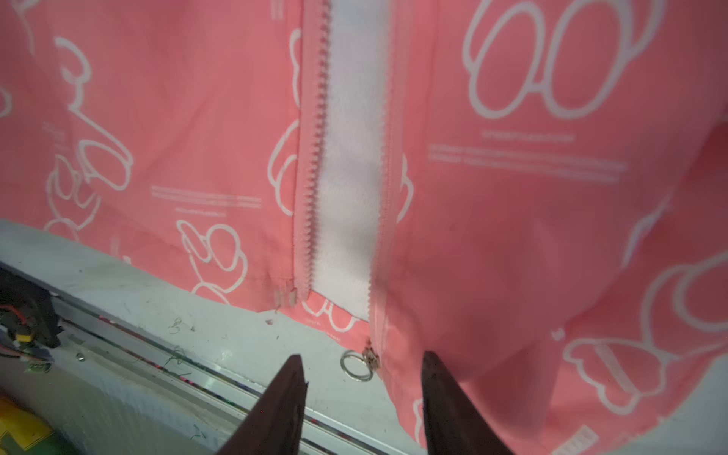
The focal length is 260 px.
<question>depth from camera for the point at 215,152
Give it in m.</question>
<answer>Somewhere near 0.113m.</answer>
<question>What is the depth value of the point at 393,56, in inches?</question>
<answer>Roughly 3.5in from the viewpoint.</answer>
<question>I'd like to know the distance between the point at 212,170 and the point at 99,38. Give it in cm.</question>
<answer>They're about 6.1cm apart.</answer>
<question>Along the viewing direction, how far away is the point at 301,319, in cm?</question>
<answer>14.9cm.</answer>
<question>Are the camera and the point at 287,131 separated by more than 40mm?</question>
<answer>Yes.</answer>
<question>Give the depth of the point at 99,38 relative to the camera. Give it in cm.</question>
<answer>10.1cm or so.</answer>
